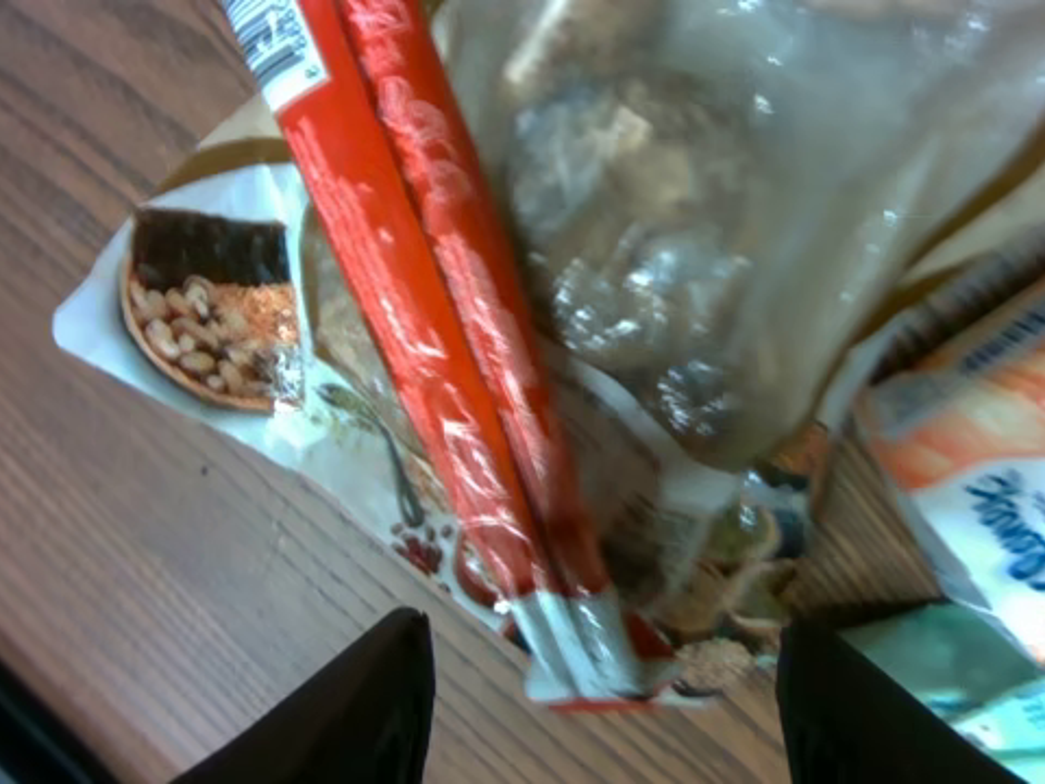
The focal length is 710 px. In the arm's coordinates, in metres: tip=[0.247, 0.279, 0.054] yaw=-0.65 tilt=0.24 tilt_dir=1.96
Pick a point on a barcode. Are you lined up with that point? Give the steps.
Barcode: at (286, 42)
Going straight down, the gripper lands at: (631, 588)
Gap right in the picture ≈ -0.049 m
Gap up in the picture ≈ 0.078 m
Picture right, in the arm's axes = (cos(yaw), sin(yaw)) = (cos(-0.65), sin(-0.65)) = (0.796, -0.605)
Picture up, in the arm's axes = (-sin(yaw), cos(yaw)) = (0.605, 0.796)
Move = gap right × picture right + gap up × picture up = -0.049 × (0.796, -0.605) + 0.078 × (0.605, 0.796) = (0.008, 0.092) m
Target = tip + move = (0.247, 0.279) + (0.008, 0.092) = (0.255, 0.371) m
Length of the move = √(0.008² + 0.092²) = 0.092 m
Lined up (within 0.02 m)? 0.092 ≥ 0.02, so no
